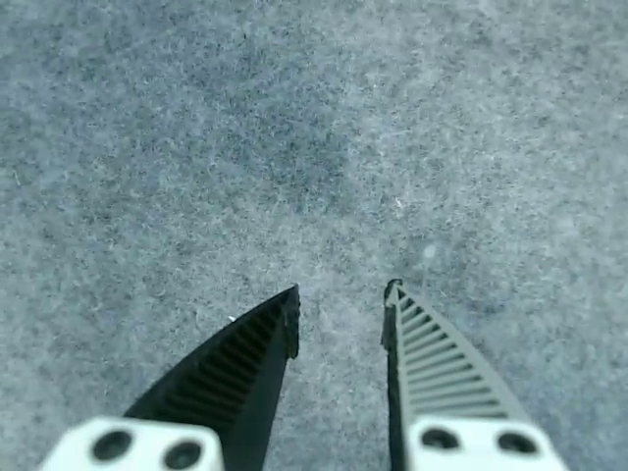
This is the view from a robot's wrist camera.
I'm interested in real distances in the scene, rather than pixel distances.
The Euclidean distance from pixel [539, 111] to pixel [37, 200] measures 19.2 centimeters.
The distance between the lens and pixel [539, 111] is 15.8 centimeters.
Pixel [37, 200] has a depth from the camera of 17.6 centimeters.
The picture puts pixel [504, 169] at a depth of 16.1 centimeters.
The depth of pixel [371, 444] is 17.4 centimeters.
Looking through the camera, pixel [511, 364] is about 16.7 centimeters away.
